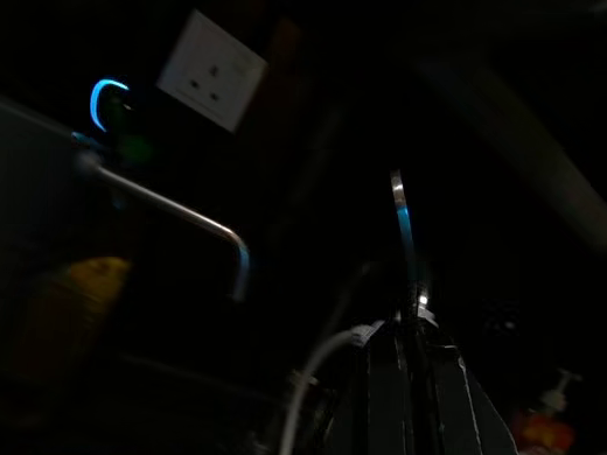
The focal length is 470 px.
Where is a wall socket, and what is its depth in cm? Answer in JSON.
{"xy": [213, 72], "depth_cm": 46.0}
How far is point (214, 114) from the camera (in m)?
0.473
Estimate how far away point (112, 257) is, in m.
0.411
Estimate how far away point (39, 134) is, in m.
0.240
